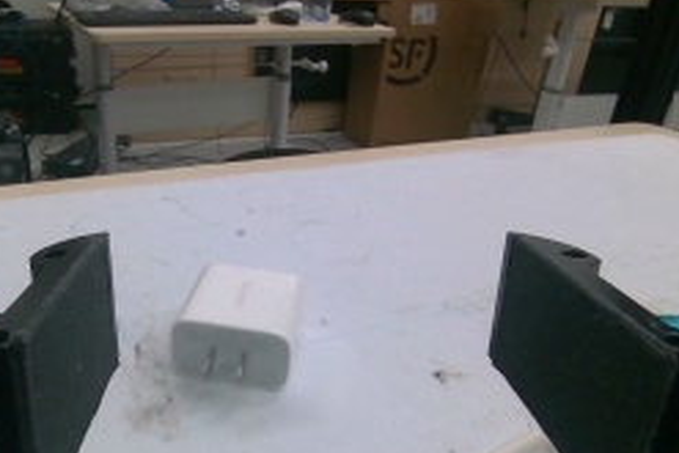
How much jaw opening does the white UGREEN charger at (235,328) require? Looks like 4.4 cm.
